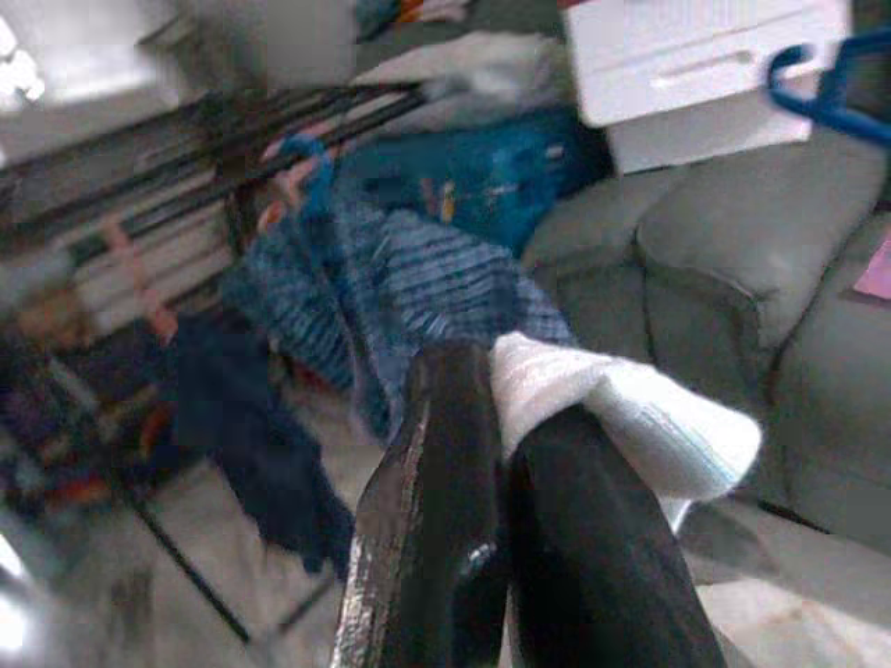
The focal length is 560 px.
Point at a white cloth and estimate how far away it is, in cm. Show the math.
Pixel: (613, 409)
Edges: (493, 374), (739, 482)
Span in the image = sqrt((739 - 493)^2 + (482 - 374)^2) = 269 px
Real span: about 3.3 cm
Depth = focal length * real span / span in the image = 560 * 3.3 / 269 = 6.9 cm
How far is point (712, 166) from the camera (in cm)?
85.4
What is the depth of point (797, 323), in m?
0.676
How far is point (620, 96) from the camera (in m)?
0.838
